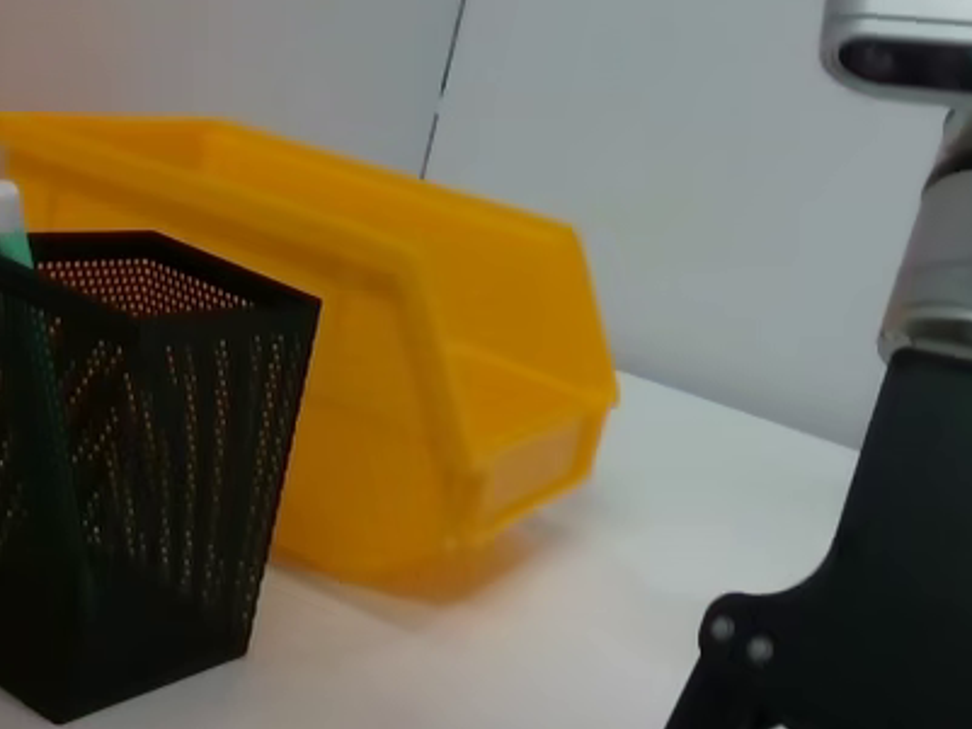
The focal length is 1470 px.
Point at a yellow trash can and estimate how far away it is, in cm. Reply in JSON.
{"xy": [459, 398], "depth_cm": 47.3}
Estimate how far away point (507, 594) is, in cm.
52.4
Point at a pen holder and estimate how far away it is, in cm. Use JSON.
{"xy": [115, 386], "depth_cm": 36.3}
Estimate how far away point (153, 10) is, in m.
0.66
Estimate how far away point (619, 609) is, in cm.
53.2
